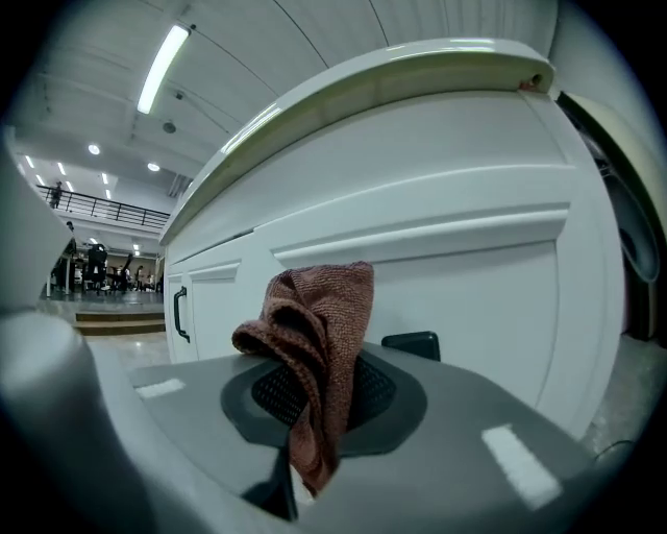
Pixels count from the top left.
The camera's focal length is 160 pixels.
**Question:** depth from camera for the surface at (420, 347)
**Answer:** approximately 0.072 metres

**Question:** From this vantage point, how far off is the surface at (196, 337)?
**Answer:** approximately 0.252 metres

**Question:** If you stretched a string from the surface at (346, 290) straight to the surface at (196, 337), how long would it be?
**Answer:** approximately 0.371 metres

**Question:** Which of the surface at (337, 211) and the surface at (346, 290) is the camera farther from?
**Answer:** the surface at (337, 211)

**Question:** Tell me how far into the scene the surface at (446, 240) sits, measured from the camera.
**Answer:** approximately 0.082 metres

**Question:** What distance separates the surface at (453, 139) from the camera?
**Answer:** approximately 0.082 metres

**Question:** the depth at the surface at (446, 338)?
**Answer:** approximately 0.081 metres

